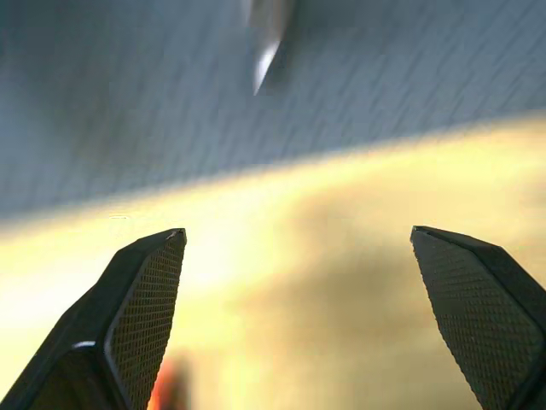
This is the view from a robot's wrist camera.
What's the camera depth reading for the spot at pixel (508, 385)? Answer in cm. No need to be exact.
6
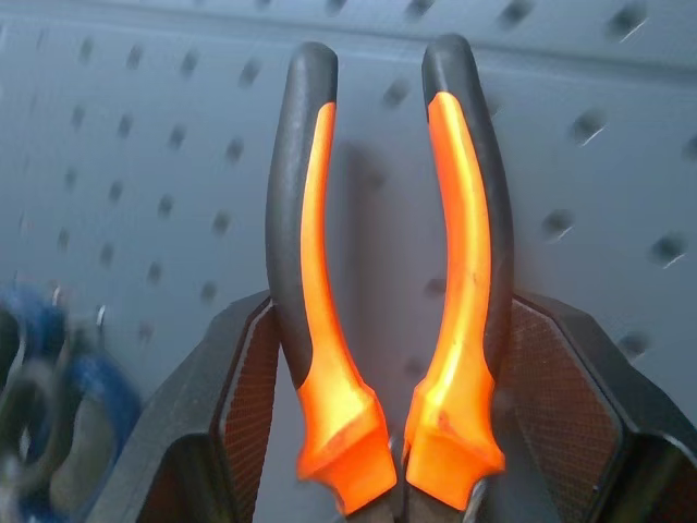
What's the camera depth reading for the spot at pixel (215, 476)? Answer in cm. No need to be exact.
6
